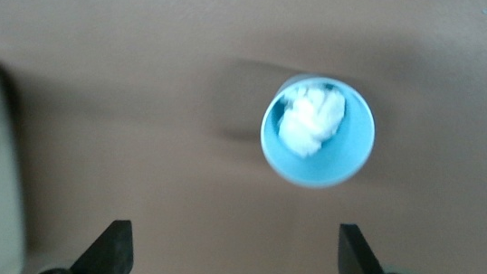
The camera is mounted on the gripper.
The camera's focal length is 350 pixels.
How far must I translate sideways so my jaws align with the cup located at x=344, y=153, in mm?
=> 77 to the right
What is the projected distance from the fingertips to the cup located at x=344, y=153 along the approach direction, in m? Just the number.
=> 0.11
